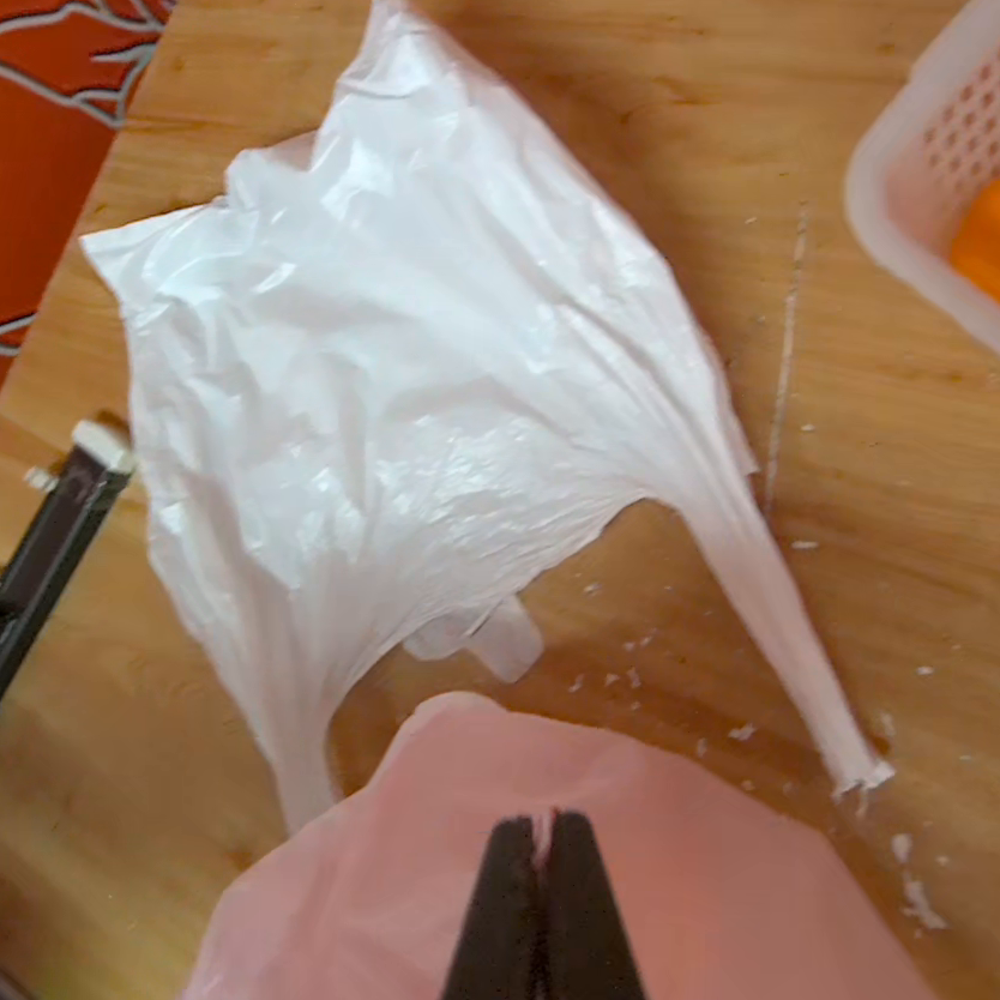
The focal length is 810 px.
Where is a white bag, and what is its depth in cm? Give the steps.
Location: (428, 368)
Endpoints: (158, 574), (707, 342)
Span in the image = √((707 − 158)² + (574 − 342)²) = 596 px
Real span ≈ 32.5 cm
Distance from the camera = focal length × real span / span in the image = 810 × 32.5 / 596 = 44.2 cm
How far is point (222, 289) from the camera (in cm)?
54.0
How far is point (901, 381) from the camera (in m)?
0.382
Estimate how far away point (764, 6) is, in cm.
46.8
